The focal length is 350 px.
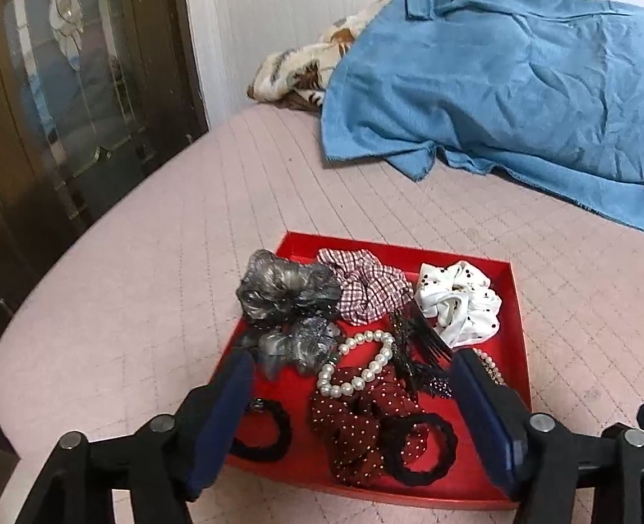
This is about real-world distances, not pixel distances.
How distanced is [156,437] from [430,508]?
0.666 ft

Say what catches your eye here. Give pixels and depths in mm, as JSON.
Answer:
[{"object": "bed", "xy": [610, 336], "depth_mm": 266}, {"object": "red tray", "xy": [517, 330], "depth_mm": 258}]

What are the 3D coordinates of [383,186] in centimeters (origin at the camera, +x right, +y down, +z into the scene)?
(8.9, -10.9, 49.0)

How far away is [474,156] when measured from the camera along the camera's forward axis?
1.778 feet

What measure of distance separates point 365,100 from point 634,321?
1.764ft

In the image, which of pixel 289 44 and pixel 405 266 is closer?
pixel 405 266

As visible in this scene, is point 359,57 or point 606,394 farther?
point 359,57

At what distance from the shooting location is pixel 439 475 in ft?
0.639

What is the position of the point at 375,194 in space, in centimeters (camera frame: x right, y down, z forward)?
(7.4, -9.5, 47.5)

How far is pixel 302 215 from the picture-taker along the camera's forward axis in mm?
449

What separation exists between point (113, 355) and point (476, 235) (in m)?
0.438

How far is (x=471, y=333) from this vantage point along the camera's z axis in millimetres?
270

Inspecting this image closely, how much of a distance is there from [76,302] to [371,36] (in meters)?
0.707

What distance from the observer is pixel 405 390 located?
9.51 inches

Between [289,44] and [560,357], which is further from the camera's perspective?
[289,44]

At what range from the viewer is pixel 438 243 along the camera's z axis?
15.35 inches

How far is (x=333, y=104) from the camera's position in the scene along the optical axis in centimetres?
58.2

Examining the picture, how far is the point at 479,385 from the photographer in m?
0.083
